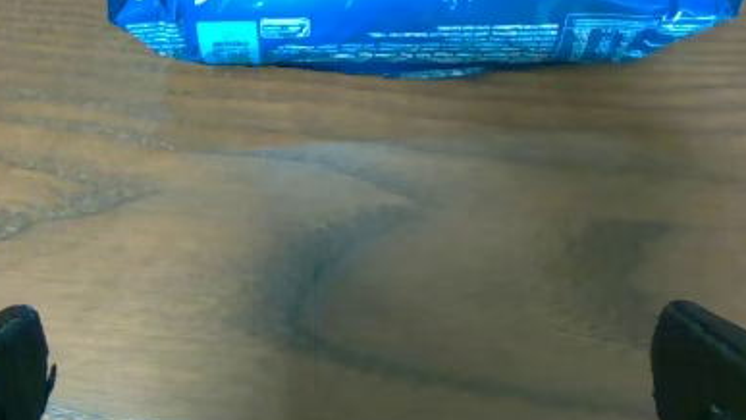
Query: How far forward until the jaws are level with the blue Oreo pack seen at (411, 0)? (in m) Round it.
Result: About 0.10 m.
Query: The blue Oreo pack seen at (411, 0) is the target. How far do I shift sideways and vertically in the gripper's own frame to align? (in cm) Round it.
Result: The gripper should go 2 cm right and 3 cm up.
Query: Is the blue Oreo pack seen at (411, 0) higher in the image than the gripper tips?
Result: Yes.
